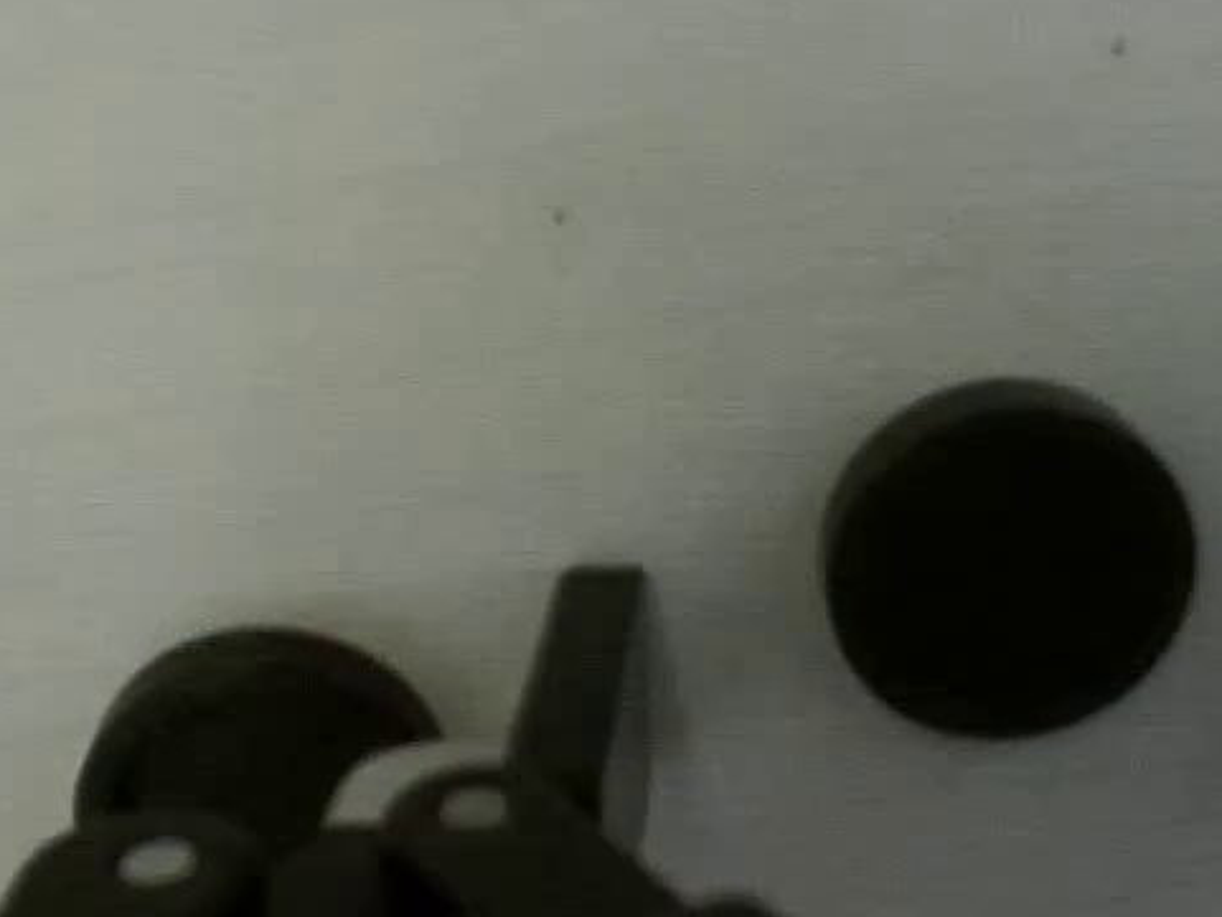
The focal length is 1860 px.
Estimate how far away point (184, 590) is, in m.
0.16
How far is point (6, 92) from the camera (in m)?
0.14
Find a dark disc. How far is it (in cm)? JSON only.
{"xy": [1009, 560], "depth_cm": 15.3}
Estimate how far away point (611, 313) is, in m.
0.15
